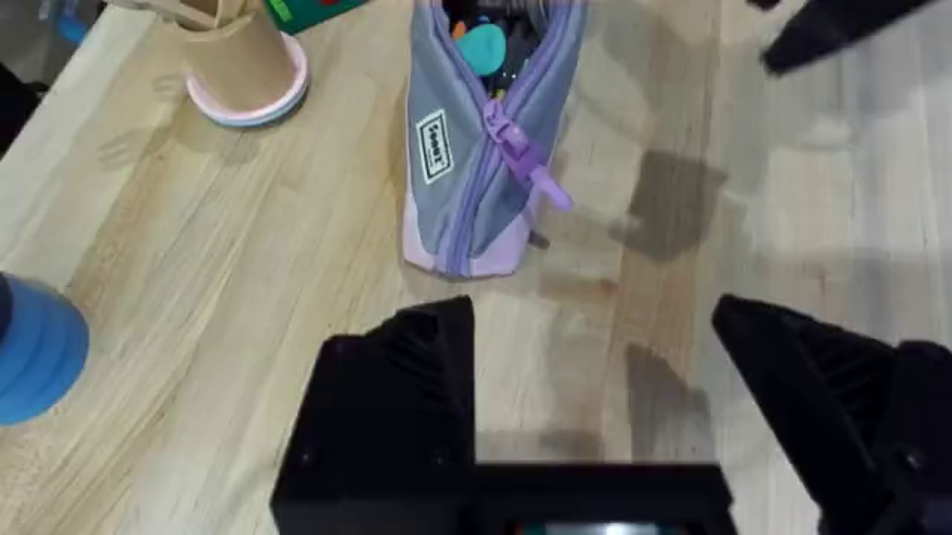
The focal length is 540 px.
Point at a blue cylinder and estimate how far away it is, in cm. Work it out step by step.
Position in the image: (33, 352)
Edges: (44, 287), (44, 412)
Size in the image = 412 − 287 = 125 px
True size ≈ 6.7 cm
Distance from the camera = focal length × true size / size in the image = 540 × 6.7 / 125 = 28.9 cm
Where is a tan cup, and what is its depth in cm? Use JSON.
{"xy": [240, 52], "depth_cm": 31.7}
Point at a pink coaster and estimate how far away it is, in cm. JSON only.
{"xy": [301, 66], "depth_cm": 36.8}
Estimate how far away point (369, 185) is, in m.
0.350
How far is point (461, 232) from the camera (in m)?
0.280
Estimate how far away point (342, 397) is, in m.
0.165
